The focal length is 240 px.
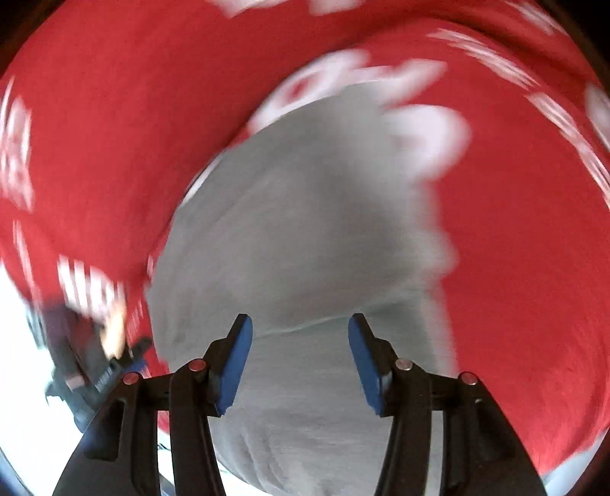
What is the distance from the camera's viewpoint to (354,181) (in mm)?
150

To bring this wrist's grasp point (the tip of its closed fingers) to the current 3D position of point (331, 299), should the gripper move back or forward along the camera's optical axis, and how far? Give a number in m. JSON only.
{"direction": "forward", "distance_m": 0.027}

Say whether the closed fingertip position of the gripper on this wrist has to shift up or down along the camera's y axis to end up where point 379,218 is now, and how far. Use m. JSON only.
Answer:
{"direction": "up", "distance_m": 0.061}

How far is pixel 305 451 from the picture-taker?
15.6 cm

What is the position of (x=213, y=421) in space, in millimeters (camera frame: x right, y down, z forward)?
(-121, 223, 251)

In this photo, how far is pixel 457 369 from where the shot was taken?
0.105 meters

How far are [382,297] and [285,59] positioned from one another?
0.797 feet

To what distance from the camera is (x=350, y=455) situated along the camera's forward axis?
13.3 cm

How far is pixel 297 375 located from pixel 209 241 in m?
0.182

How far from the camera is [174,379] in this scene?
0.065 metres

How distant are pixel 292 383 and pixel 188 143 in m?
0.281

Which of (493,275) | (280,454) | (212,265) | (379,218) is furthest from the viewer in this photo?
(212,265)

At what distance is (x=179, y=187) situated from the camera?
1.000 feet

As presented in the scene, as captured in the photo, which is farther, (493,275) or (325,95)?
(325,95)

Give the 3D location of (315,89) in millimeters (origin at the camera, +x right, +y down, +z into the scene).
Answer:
(15, -165, 185)

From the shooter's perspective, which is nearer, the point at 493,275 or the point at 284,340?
the point at 493,275

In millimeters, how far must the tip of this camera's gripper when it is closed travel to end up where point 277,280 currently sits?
65

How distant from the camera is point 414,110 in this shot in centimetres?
12.5

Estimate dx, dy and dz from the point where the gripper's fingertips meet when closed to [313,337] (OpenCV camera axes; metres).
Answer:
(0.008, 0.019, 0.033)

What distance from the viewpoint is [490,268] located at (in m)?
0.099

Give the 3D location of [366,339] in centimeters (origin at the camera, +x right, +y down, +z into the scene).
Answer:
(2.8, 3.4, 9.2)

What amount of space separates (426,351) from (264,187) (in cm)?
18.6

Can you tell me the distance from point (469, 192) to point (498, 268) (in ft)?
0.156

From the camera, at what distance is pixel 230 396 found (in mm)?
77

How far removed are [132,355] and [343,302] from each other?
0.348 metres

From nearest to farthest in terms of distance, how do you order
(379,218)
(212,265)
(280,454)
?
1. (379,218)
2. (280,454)
3. (212,265)

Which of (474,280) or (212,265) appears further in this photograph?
(212,265)
